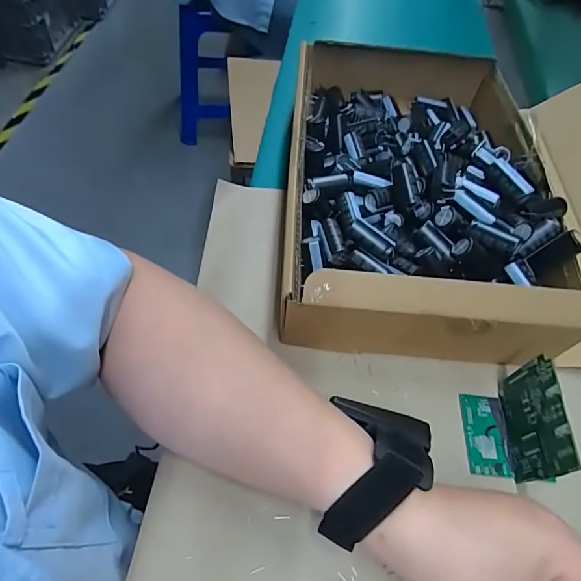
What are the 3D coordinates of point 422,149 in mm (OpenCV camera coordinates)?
(116, -124, 377)

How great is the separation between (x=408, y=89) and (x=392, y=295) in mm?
332

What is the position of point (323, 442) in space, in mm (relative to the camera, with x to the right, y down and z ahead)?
(19, 86, 233)

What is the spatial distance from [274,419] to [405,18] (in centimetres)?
118.2

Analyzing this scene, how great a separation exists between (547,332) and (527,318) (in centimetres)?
2.4

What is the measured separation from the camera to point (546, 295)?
285 mm

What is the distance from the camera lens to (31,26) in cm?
161.9

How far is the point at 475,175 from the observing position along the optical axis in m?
0.351

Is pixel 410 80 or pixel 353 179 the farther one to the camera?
pixel 410 80

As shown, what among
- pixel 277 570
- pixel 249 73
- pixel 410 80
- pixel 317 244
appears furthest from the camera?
pixel 249 73

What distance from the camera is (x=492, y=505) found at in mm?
205

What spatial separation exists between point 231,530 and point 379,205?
26.3cm

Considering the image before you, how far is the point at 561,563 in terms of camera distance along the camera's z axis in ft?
0.611

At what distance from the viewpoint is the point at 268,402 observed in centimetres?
24.2

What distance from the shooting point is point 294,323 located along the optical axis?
303mm

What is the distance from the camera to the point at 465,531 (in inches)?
7.74

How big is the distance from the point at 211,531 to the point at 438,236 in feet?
0.859

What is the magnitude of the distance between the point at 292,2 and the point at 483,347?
3.877 ft

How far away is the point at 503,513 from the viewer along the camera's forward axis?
200 millimetres

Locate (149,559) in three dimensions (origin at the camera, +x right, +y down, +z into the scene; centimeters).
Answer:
(-8.7, 16.6, 24.9)

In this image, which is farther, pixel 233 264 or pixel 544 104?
pixel 544 104

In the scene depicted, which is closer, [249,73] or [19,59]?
[249,73]

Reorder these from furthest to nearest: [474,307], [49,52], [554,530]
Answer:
[49,52]
[474,307]
[554,530]
